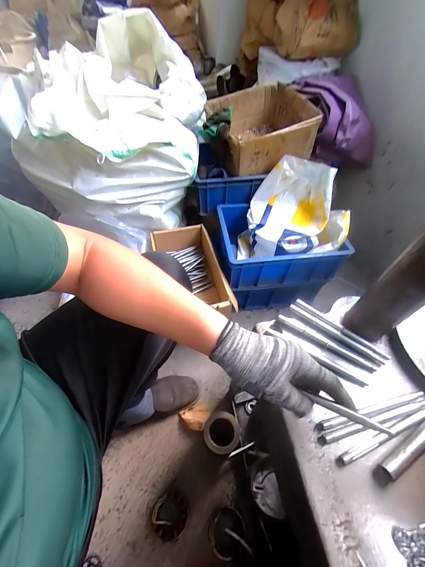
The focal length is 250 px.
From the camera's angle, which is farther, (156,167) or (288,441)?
(156,167)

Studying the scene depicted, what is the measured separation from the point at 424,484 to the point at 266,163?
0.84 meters

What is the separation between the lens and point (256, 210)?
914mm

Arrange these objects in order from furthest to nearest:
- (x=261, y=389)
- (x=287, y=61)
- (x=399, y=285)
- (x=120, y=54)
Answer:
1. (x=287, y=61)
2. (x=120, y=54)
3. (x=399, y=285)
4. (x=261, y=389)

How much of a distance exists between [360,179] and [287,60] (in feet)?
1.92

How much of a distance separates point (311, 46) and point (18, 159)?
3.561ft

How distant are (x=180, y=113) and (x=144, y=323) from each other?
785mm

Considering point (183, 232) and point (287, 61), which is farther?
point (287, 61)

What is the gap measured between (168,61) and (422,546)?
3.780ft

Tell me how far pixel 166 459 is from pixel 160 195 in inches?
30.99

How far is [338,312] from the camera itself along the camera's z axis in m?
0.45

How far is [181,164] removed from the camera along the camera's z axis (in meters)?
0.76

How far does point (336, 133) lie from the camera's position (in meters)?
0.87

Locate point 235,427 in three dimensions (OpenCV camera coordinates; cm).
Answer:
(5.5, 35.1, 59.6)

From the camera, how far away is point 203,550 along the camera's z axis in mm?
553

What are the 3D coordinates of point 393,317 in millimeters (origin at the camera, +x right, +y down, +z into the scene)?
(267, 51, 366)

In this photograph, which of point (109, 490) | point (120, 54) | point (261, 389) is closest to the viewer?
point (261, 389)

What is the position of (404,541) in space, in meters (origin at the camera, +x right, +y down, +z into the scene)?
(0.210, 0.283, 0.270)

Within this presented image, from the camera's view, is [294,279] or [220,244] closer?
[294,279]

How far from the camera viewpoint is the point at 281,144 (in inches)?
29.82

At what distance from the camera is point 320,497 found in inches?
11.42

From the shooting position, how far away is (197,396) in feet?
2.40

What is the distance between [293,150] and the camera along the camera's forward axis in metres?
0.80
